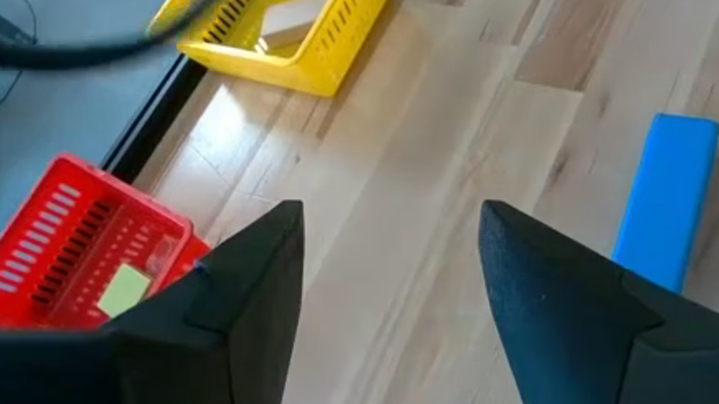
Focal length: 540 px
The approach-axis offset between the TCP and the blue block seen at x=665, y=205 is 92 mm.
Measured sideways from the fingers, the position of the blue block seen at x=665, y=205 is 114 mm right.
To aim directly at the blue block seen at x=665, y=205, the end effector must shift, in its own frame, down.
